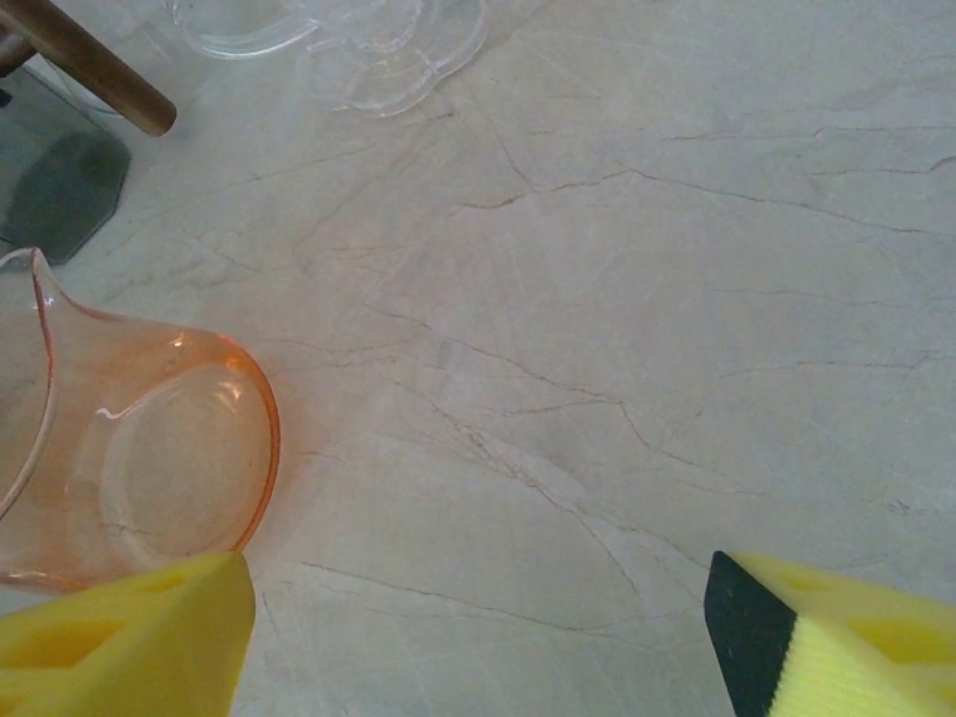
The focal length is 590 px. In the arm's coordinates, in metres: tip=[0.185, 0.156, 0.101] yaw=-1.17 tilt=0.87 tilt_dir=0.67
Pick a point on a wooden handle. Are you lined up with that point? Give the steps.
Wooden handle: at (94, 78)
Spot straight below the gripper: (574, 584)
Offset right in the picture ≈ -0.184 m
Offset up in the picture ≈ 0.207 m
Picture right, in the arm's axes = (cos(yaw), sin(yaw)) = (cos(-1.17), sin(-1.17)) = (0.390, -0.921)
Picture up, in the arm's axes = (-sin(yaw), cos(yaw)) = (0.921, 0.390)
Move = offset right · picture right + offset up · picture up = -0.184 · (0.390, -0.921) + 0.207 · (0.921, 0.390) = (0.119, 0.250) m
New position = tip + move = (0.185, 0.156) + (0.119, 0.250) = (0.304, 0.406) m
Length of the move = √(0.119² + 0.250²) = 0.277 m
Lined up (within 0.02 m)? 0.277 ≥ 0.02, so no
